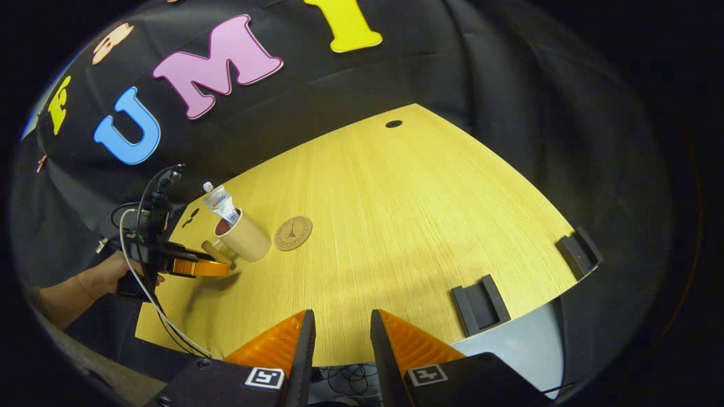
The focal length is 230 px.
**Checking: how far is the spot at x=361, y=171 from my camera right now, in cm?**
49.1 cm

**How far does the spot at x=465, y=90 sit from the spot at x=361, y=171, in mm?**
524 mm

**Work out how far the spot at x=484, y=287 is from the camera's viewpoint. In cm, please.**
19.3 cm

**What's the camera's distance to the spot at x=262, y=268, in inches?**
14.5 in

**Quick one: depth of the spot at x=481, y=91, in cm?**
53.8 cm

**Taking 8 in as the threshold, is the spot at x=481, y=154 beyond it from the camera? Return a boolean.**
true

